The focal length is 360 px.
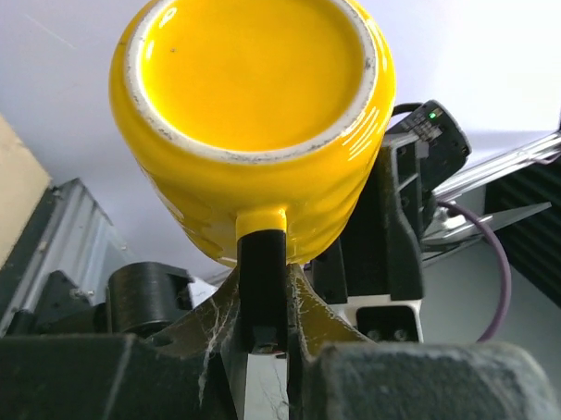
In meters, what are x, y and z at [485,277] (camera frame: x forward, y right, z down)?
(3.228, 1.880, 0.624)

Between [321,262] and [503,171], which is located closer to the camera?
[321,262]

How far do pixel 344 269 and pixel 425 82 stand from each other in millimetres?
534

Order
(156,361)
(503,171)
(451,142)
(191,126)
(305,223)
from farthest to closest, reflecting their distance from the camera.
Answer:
(503,171) → (451,142) → (305,223) → (191,126) → (156,361)

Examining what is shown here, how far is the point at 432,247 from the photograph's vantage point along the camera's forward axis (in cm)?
69.8

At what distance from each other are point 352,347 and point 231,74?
86 millimetres

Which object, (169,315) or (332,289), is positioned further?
(169,315)

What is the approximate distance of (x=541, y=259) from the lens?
2859 millimetres

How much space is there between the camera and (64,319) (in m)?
0.36

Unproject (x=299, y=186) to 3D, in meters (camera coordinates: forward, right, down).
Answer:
(0.091, 0.005, -0.006)

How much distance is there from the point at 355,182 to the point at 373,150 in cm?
1.3

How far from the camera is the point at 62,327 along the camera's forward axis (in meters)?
0.35

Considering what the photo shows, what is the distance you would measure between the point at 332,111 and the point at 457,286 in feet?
11.70

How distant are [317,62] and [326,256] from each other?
0.416 feet

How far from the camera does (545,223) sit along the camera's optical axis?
2.66 meters

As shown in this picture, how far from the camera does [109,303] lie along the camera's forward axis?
1.105 feet

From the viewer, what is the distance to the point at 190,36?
102 millimetres

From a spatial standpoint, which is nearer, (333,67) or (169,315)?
(333,67)

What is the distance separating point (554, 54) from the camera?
0.67 meters

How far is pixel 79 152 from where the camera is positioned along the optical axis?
548 millimetres

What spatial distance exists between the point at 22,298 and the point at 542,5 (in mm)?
882

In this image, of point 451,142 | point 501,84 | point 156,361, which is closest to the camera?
point 156,361

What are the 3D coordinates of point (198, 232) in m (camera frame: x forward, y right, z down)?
(0.121, -0.027, 0.008)
